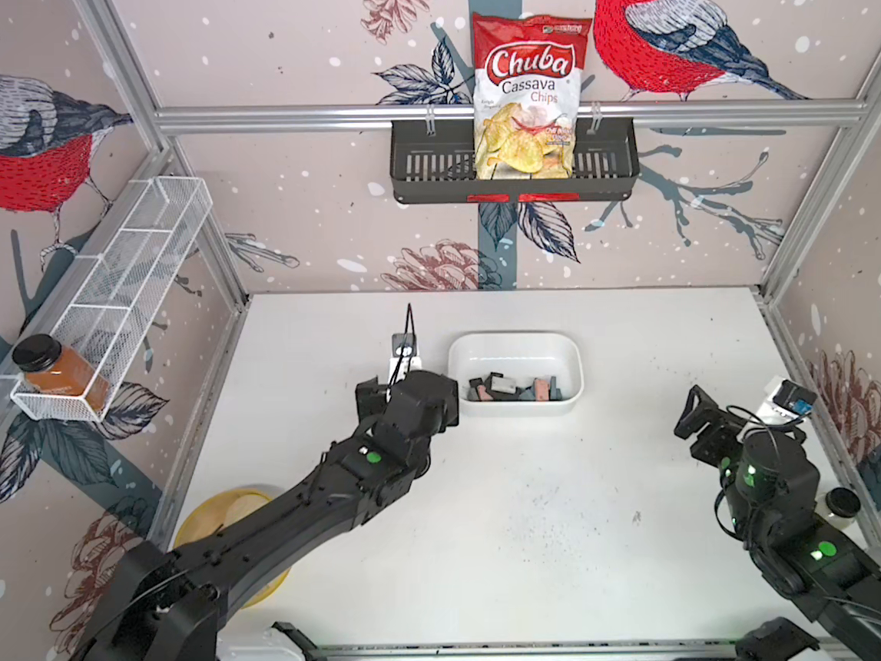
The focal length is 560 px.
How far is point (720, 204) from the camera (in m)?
1.148
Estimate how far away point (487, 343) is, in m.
1.066
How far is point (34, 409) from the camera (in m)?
0.654
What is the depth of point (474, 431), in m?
0.995
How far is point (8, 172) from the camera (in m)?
0.685
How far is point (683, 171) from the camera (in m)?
1.085
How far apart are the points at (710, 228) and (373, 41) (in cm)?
76.1
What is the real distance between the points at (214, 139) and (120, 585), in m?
0.813
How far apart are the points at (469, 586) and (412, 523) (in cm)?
13.5
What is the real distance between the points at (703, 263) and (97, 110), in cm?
115.7
